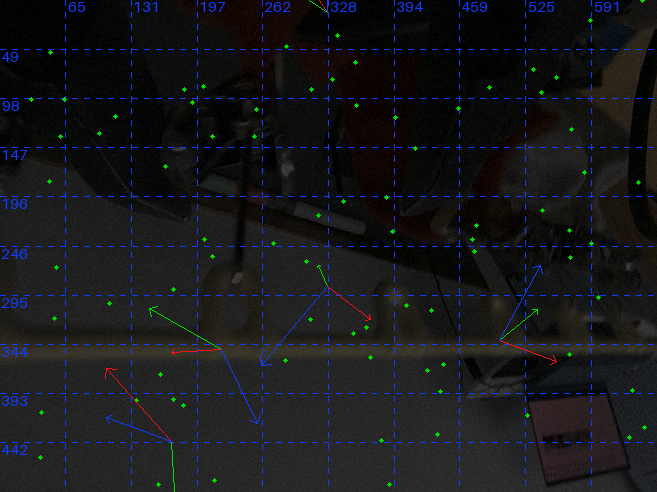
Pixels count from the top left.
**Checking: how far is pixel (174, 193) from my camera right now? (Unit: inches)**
In camera coordinates, pixel (174, 193) has a depth of 3.7 inches.

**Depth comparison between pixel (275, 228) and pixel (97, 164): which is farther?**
Of pixel (275, 228) and pixel (97, 164), the more distant from the viewpoint is pixel (275, 228).

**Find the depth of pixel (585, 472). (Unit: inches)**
Pixel (585, 472) has a depth from the camera of 40.3 inches.

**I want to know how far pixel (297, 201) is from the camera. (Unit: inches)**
By my estimate, pixel (297, 201) is 46.2 inches from the camera.

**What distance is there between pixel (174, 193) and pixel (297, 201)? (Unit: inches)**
Measured point to point, pixel (174, 193) and pixel (297, 201) are 42.9 inches apart.

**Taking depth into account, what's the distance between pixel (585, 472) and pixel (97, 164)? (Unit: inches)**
Taking depth into account, pixel (585, 472) and pixel (97, 164) are 52.2 inches apart.

